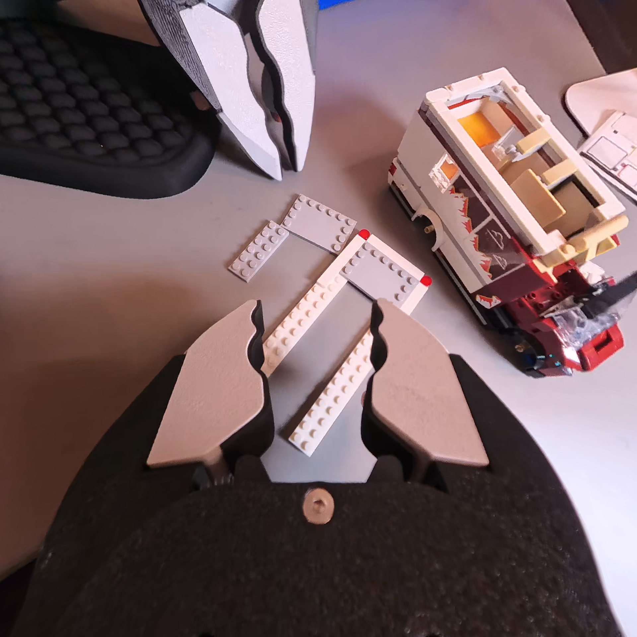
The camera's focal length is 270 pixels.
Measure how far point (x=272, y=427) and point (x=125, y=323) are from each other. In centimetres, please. Estimated: 14.3 cm.
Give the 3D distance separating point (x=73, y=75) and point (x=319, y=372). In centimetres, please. Roughly 26.8 cm.
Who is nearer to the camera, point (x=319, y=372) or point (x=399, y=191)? Point (x=319, y=372) is closer to the camera.
